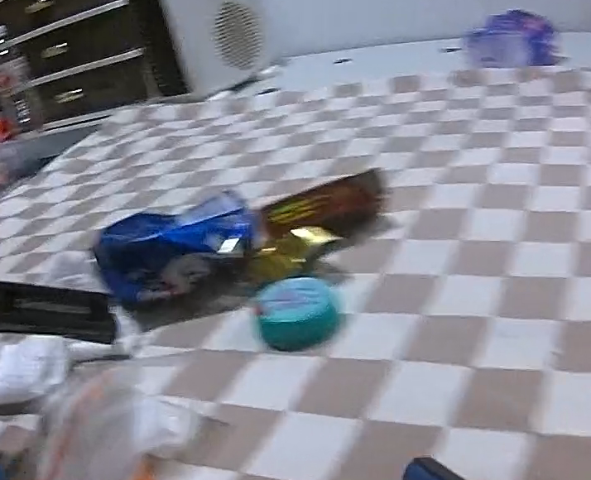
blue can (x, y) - 170,248
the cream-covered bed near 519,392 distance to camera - not in frame
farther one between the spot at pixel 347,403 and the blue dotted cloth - not visible
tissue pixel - 22,368
